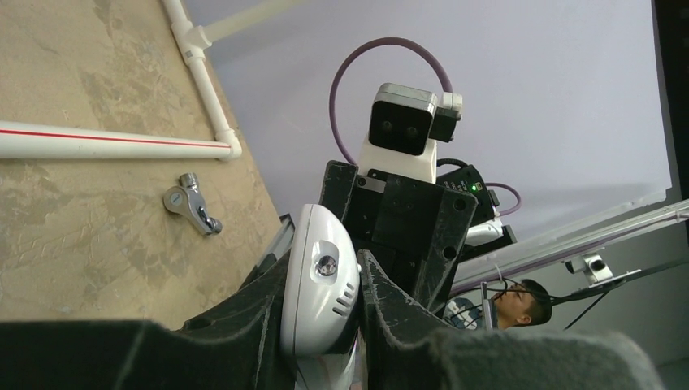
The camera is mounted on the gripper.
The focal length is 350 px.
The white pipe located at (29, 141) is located 23.3 cm from the end effector's fingertips.
